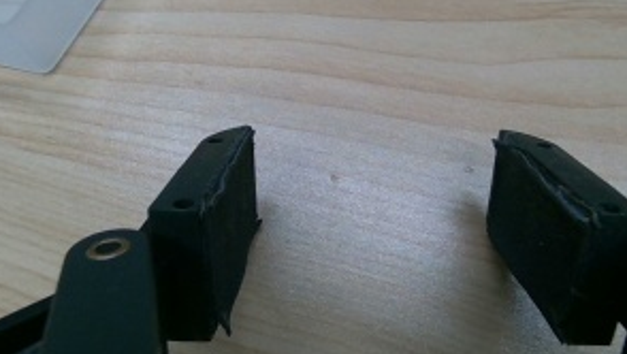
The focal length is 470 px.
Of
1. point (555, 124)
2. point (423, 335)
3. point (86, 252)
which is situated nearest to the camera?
point (86, 252)

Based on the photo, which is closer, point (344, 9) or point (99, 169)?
point (99, 169)

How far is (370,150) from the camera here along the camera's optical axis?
0.388ft

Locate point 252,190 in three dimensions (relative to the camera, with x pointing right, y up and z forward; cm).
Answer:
(-1.2, -0.3, 9.3)

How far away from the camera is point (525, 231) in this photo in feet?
0.26

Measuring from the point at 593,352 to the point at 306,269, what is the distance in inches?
2.46

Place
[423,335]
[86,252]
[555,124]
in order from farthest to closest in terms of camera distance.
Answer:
[555,124] → [423,335] → [86,252]

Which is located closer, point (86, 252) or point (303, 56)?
point (86, 252)

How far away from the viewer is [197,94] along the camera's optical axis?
0.417ft

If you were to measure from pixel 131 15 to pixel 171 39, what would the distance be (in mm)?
17

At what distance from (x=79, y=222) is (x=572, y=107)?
129 mm

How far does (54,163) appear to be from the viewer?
11.9cm

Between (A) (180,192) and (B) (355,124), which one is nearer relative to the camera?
(A) (180,192)

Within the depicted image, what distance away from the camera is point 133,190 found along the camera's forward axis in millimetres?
115

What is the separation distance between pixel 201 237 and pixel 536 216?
54 millimetres

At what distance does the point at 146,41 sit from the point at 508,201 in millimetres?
109

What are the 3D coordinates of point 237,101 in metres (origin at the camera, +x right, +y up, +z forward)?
(-0.020, 0.021, 0.126)

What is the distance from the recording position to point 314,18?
0.14 metres

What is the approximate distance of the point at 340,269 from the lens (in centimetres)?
10.5

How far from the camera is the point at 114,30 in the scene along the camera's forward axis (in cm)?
13.7

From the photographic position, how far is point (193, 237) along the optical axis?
0.219 ft

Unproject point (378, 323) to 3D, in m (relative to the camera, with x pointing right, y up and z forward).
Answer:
(0.014, -0.031, 0.100)

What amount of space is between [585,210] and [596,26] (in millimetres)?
98
